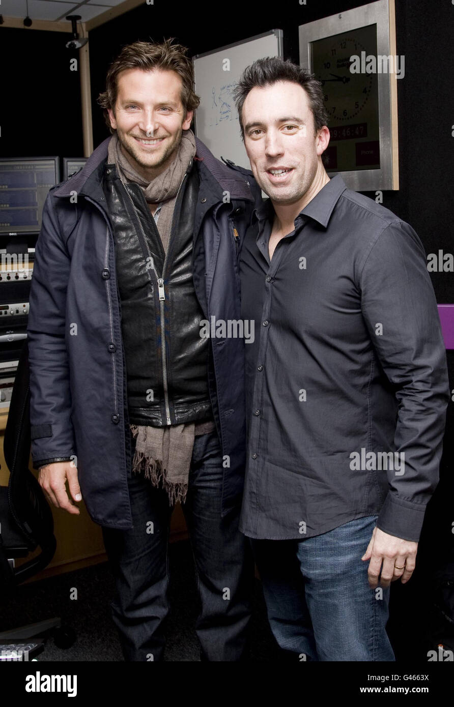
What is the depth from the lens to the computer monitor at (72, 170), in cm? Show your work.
Edge pixels: (62, 162), (86, 162)
Real size across the line of sight ≈ 10.3 cm
Apparent size = 86 - 62 = 24 px
Focal length ≈ 710 px
Distance = focal length × real size / apparent size = 710 × 10.3 / 24 = 304.7 cm
